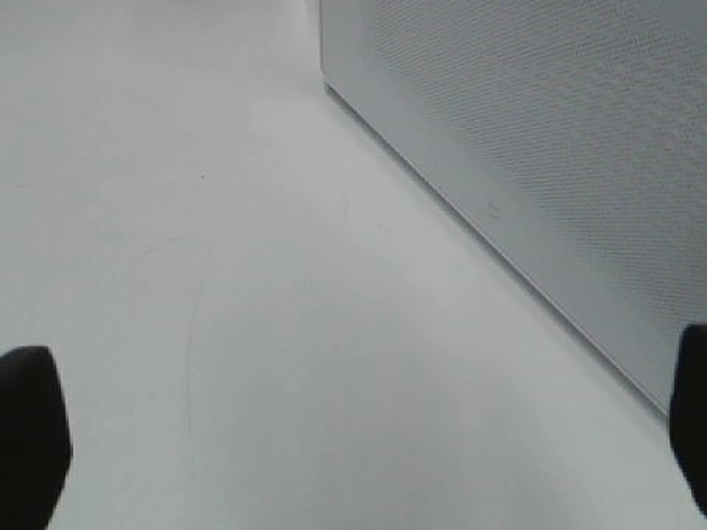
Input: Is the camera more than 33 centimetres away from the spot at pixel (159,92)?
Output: Yes.
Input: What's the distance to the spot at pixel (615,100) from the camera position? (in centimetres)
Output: 31.7 centimetres.
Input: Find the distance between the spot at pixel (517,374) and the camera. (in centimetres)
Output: 40.9 centimetres.
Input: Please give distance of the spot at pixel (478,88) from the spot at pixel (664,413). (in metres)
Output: 0.191 metres.
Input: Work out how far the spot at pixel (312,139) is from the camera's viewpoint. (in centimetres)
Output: 51.9 centimetres.
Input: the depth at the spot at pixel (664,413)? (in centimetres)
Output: 39.4 centimetres.
